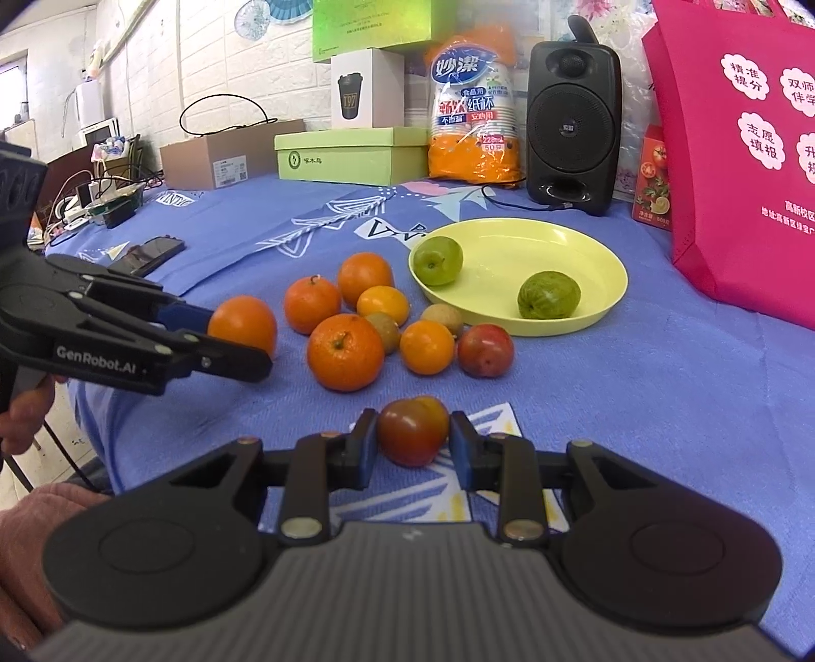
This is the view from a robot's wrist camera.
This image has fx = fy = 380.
[request] Would the robot find the red tomato located at 485,349 too wide for its fingers, which open to 0.02 meters?
a: Yes b: No
[reply] a
[request] If the robot picked up the dark red-green tomato located at 414,431 and carried it to the phone, would that object end up farther from the camera or closer to it than where it started?
a: closer b: farther
[reply] b
[request] Given that the red tomato located at 485,349 won't move, must the phone go left or right to reach it?
a: right b: left
[reply] a
[request] Direction in the image for moving the phone to the dark red-green tomato located at 414,431? Choose up or down.
a: up b: down
[reply] b
[request] Across the image, toward the phone, which way does the dark red-green tomato located at 414,431 need to go? Left or right?
a: left b: right
[reply] a
